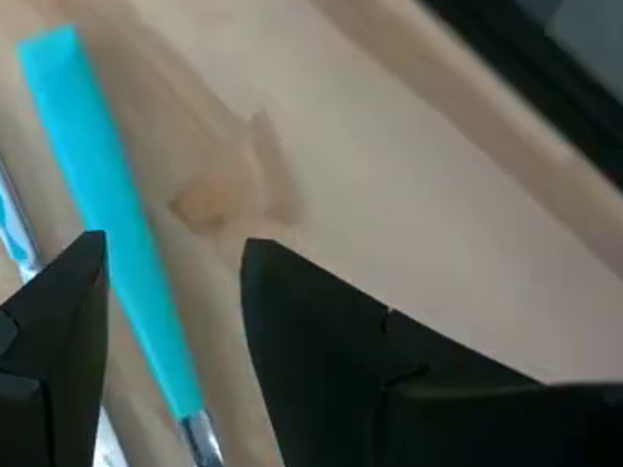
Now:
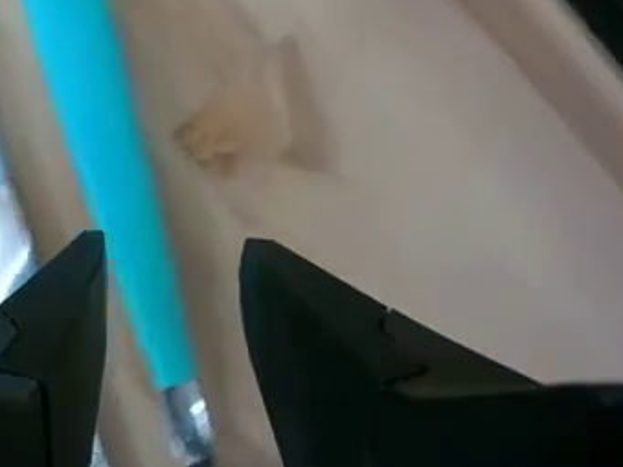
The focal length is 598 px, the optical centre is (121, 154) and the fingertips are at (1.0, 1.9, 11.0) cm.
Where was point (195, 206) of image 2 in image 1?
[192, 261]
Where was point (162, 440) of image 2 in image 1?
out of view
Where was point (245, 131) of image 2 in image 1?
[230, 197]
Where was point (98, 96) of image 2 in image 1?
[104, 181]
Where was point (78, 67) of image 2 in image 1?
[86, 159]
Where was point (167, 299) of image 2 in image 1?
[176, 343]
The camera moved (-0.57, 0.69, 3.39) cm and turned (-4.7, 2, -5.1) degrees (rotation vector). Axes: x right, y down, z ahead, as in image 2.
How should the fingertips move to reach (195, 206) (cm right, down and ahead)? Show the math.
In image 1: (192, 261)
Lens distortion: small
Without the rotation = (192, 261) rotated by (4.7, -2, 5.1) degrees = (163, 216)
Parallax in x = 163 - 195 = -32 px
Pixels from centre = 163 - 121 = 42 px
Depth = (focal length · move right - pixels from centre · move ahead) / parallax = (598 · (-0.57) - 42 · 3.39) / (-32) = (-340.86 - 142.38) / (-32) = -483.24 / (-32) = 15.1 cm
Right of the camera = (x - centre x) · depth / focal length = (195 - 121) · 15.1 / 598 = 1.9 cm
Down from the camera = (y - centre y) · depth / focal length = (206 - 154) · 15.1 / 598 = 1.3 cm
Offset = (right, down, depth) - fingertips = (1.9, 1.3, 15.1) - (1.0, 1.9, 11.0) = (0.9, -0.6, 4.1) cm
Would the fingertips close on that exact spot? no
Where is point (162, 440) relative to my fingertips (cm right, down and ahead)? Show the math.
In image 1: out of view, so can't triangulate
Depth ≈ 15.3 cm
Right of the camera = (x - centre x) · depth / focal length = (162 - 121) · 15.3 / 598 = 1.0 cm
Down from the camera = (y - centre y) · depth / focal length = (440 - 154) · 15.3 / 598 = 7.3 cm
Offset = (right, down, depth) - fingertips = (1.0, 7.3, 15.3) - (1.0, 1.9, 11.0) = (0.0, 5.4, 4.3) cm
Would the fingertips close on that exact spot? no
